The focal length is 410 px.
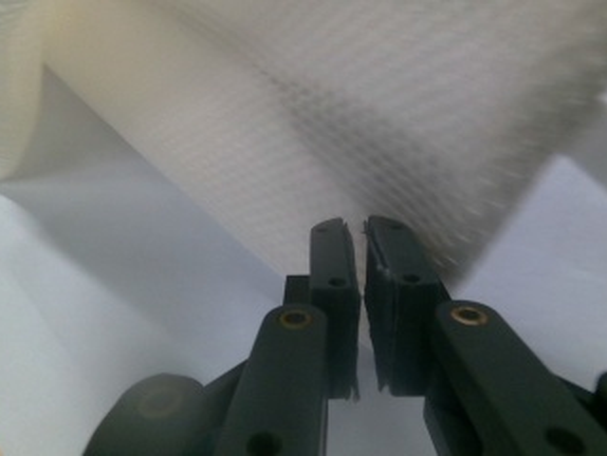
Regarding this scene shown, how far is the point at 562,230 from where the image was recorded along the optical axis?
14.1 cm

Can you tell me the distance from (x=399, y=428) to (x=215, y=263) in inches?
3.40

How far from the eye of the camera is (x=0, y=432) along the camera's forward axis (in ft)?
0.448

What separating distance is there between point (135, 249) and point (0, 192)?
0.296 ft

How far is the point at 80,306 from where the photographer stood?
0.520ft

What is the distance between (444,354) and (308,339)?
21 mm

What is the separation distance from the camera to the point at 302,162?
13.5 centimetres

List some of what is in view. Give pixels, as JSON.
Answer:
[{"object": "cream-white mesh fabric bag", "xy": [374, 114]}]

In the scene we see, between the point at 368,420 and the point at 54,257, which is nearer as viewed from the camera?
the point at 368,420

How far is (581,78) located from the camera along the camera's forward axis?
89 millimetres

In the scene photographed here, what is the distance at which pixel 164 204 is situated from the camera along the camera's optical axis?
18.1cm

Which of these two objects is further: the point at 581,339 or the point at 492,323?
the point at 581,339

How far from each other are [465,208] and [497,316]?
0.042 m

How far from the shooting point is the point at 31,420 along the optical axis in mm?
137

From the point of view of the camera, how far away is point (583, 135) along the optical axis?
163mm

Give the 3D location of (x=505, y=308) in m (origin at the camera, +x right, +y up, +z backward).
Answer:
(0.065, -0.026, -0.129)

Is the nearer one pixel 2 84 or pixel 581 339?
pixel 581 339

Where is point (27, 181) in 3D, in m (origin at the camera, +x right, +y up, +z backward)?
(-0.135, 0.023, -0.206)
